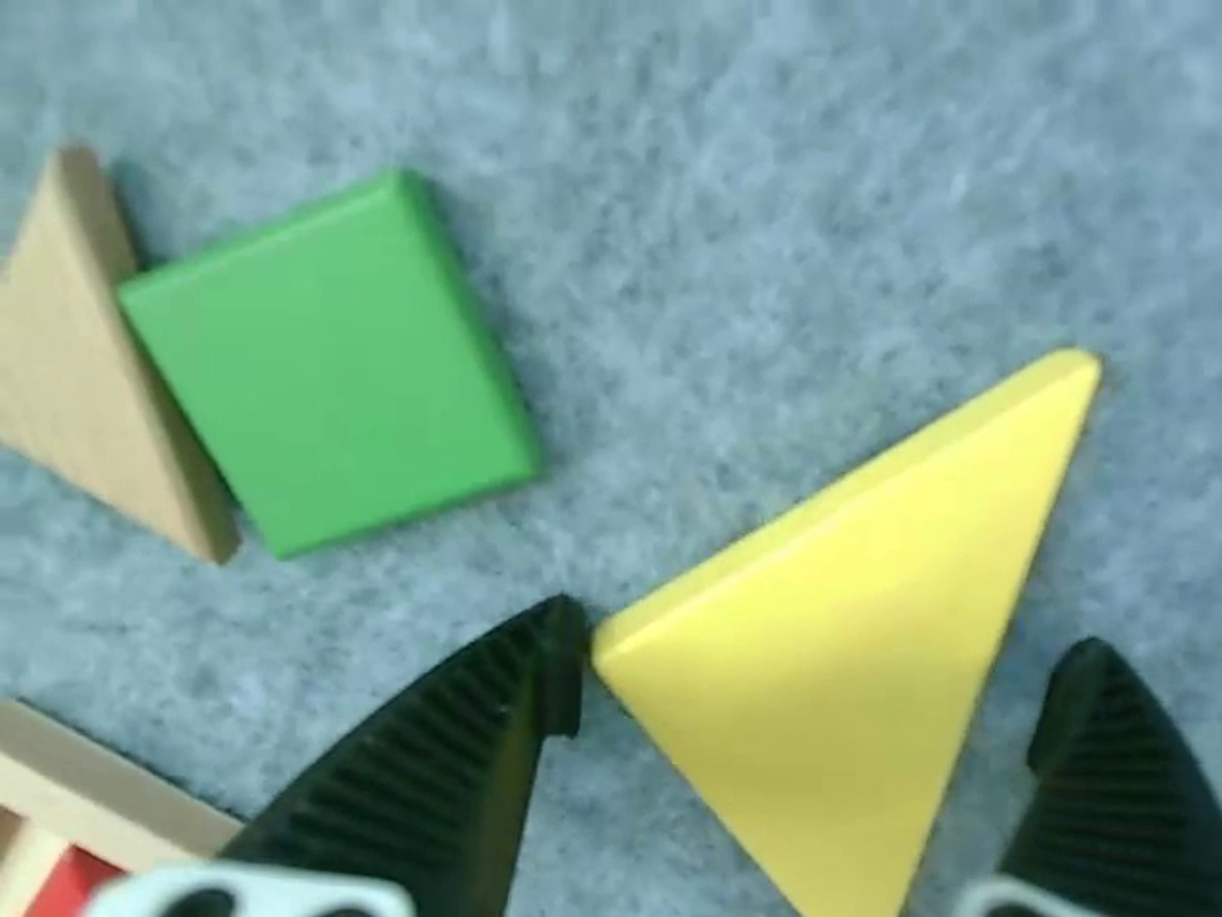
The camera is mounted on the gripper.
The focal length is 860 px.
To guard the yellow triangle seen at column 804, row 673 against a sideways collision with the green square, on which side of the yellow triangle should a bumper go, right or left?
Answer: left
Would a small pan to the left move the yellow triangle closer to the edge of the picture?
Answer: yes
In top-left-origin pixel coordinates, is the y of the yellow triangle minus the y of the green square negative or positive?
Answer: positive
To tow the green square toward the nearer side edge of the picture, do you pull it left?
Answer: yes
